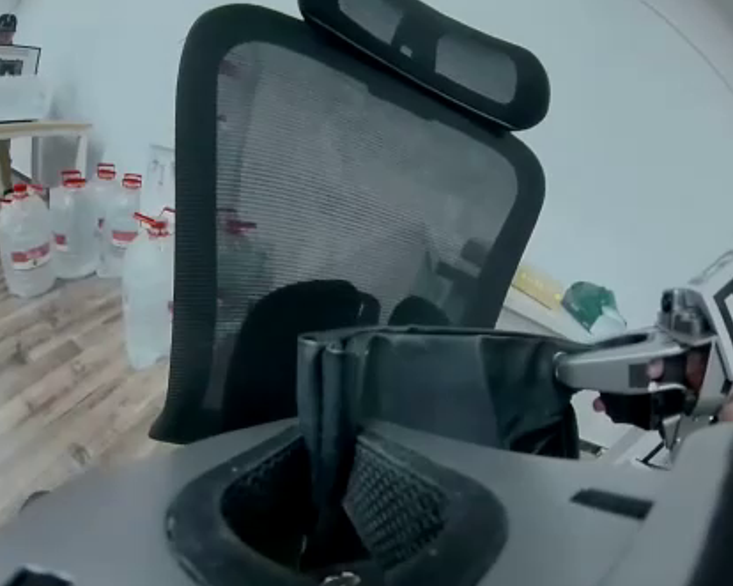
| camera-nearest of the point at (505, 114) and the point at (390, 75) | point at (390, 75) |
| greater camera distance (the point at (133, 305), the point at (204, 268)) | point at (133, 305) |
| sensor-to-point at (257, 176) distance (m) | 0.243 |
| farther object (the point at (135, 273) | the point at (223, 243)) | point at (135, 273) |
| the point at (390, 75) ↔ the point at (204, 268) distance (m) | 0.317 |
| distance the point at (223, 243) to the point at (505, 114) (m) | 0.423 |
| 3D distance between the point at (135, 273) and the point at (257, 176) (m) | 0.896 |
